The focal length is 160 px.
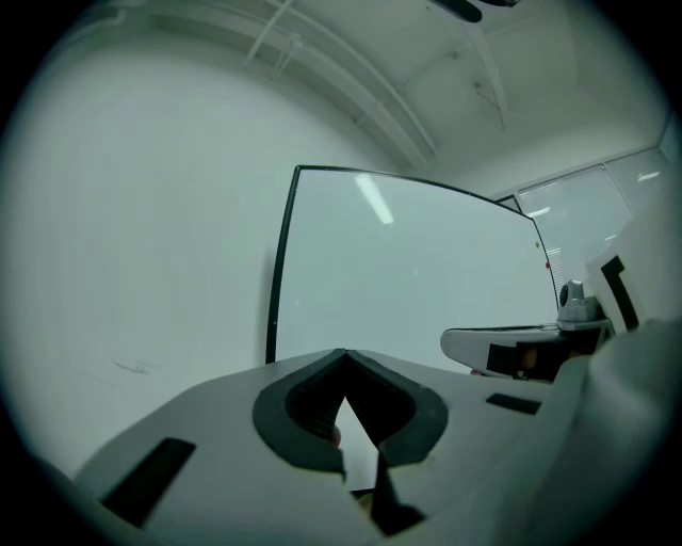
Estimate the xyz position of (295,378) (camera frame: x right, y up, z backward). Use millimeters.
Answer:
(-23, -51, -68)

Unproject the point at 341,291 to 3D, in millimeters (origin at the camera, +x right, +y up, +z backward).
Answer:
(-3, -41, -336)

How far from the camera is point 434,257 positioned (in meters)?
0.385

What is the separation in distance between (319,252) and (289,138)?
95.3 cm

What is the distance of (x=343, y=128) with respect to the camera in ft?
4.400

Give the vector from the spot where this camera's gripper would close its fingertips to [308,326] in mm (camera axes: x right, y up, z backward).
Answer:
(-77, -56, -199)

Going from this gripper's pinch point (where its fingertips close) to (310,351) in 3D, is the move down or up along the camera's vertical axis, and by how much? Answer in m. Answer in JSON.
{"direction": "down", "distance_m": 0.103}

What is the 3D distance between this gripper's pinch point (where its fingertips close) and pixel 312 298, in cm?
22.7

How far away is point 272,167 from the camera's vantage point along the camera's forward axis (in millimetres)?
677

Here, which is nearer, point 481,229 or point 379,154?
point 481,229

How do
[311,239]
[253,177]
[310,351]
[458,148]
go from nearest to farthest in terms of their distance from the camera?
[310,351]
[311,239]
[253,177]
[458,148]

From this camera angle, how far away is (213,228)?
0.449 m

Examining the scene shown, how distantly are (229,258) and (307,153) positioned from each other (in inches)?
33.58

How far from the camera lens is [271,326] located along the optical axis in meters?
0.300

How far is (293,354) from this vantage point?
289 millimetres

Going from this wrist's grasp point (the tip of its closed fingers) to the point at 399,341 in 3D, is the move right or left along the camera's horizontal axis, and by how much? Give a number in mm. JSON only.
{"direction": "right", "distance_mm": 111}

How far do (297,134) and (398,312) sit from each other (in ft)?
4.005

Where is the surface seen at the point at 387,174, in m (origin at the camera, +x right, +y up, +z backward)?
(0.142, 0.314, -0.459)

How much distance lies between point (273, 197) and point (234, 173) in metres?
0.197

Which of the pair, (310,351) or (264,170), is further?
(264,170)

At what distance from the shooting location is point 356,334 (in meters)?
0.313

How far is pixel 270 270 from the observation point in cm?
56.7

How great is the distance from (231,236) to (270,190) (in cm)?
29.6

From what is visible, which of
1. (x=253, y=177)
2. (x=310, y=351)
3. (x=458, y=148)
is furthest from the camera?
(x=458, y=148)

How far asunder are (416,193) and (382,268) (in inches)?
11.31

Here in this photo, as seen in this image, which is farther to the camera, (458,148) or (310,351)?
(458,148)

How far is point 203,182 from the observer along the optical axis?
0.436m
